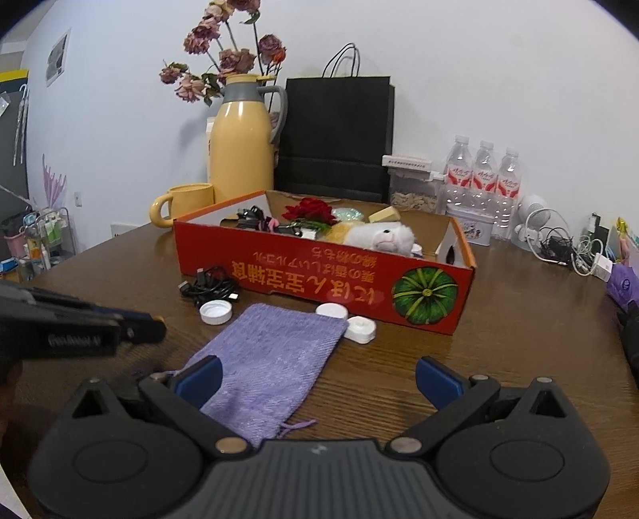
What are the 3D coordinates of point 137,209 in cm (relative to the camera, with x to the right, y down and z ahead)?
(-76.5, -32.9, 104.4)

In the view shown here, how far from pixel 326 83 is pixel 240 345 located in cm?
60.2

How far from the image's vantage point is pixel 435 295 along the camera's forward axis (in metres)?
0.250

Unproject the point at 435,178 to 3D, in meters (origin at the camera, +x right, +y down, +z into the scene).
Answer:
(0.228, -0.216, 0.527)

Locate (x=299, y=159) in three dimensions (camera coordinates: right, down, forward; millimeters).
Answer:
(-47, -298, 641)

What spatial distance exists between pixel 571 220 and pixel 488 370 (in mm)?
650

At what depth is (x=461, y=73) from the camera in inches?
20.08

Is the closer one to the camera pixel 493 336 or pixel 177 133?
pixel 493 336

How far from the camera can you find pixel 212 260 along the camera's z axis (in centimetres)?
32.0

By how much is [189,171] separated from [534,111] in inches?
41.01

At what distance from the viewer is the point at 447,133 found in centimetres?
59.4

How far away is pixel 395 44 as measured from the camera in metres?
0.530

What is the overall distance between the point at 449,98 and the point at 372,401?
696 millimetres

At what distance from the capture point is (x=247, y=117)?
0.507m

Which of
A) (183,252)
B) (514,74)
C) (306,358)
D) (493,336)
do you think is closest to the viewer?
(306,358)

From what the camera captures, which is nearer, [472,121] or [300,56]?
[472,121]

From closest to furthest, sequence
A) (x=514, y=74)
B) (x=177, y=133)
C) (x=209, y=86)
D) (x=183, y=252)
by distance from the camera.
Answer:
(x=183, y=252) → (x=514, y=74) → (x=209, y=86) → (x=177, y=133)

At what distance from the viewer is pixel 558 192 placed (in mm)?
537

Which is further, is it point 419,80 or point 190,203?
point 419,80

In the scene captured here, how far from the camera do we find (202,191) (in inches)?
20.45

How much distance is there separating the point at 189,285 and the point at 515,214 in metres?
0.692

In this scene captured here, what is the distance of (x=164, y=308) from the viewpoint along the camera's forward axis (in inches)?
11.03

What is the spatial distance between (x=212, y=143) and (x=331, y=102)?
27.4cm
